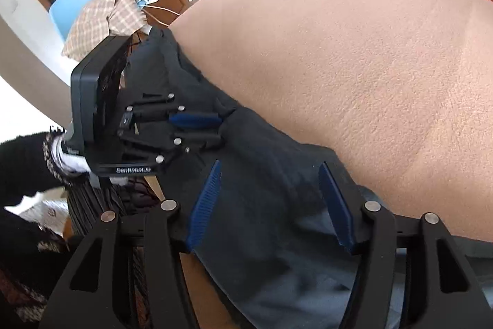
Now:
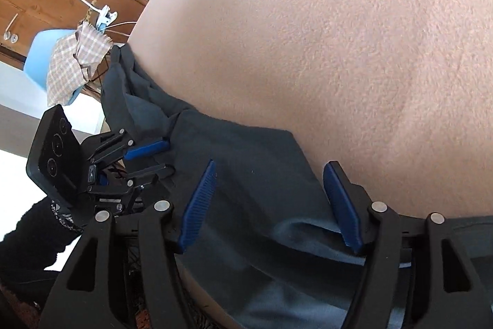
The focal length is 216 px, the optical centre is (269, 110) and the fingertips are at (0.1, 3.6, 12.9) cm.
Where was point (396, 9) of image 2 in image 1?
[426, 83]
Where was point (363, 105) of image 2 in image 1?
[391, 144]
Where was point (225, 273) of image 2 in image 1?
[241, 261]
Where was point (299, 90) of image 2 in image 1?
[346, 122]
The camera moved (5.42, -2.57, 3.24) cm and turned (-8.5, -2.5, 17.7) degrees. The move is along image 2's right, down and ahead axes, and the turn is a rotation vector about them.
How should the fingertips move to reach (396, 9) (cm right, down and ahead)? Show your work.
In image 1: (426, 83)
Lens distortion: too large to triangulate
Estimated depth ≈ 12.7 cm
Right of the camera ≈ 9.5 cm
Down from the camera ≈ -7.5 cm
From the fingertips = (right, down, depth) − fingertips = (9.5, -7.5, 12.7) − (0.1, 3.6, 12.9) = (9.4, -11.1, -0.2) cm
Would closing now pinch that exact spot? no
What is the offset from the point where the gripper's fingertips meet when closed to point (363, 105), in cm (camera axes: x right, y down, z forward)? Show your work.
In image 1: (391, 144)
Lens distortion: too large to triangulate
Estimated depth ≈ 12.6 cm
Right of the camera ≈ 5.9 cm
Down from the camera ≈ -0.3 cm
From the fingertips = (right, down, depth) − fingertips = (5.9, -0.3, 12.6) − (0.1, 3.6, 12.9) = (5.8, -3.9, -0.3) cm
Would closing now pinch that exact spot? no
